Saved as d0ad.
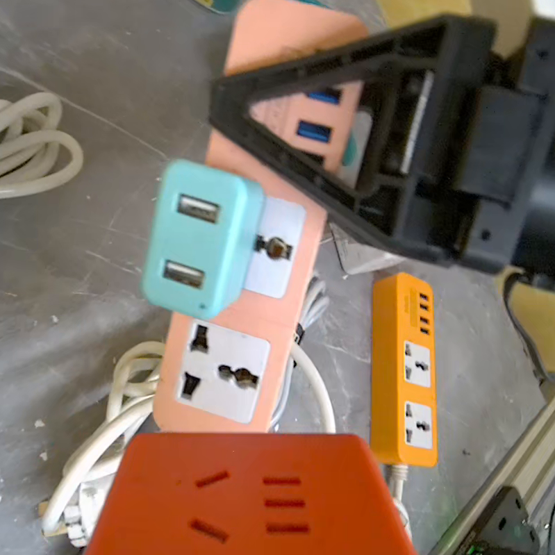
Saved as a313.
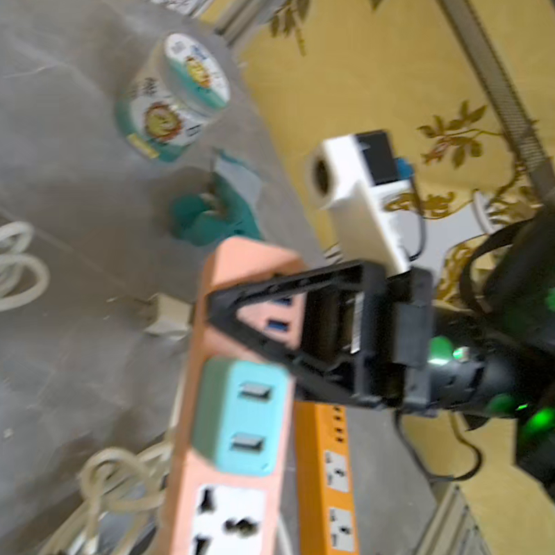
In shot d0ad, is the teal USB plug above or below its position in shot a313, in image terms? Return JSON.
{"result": "above"}
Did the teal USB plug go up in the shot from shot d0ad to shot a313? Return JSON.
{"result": "no"}
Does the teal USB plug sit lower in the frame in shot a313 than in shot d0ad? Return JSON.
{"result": "yes"}
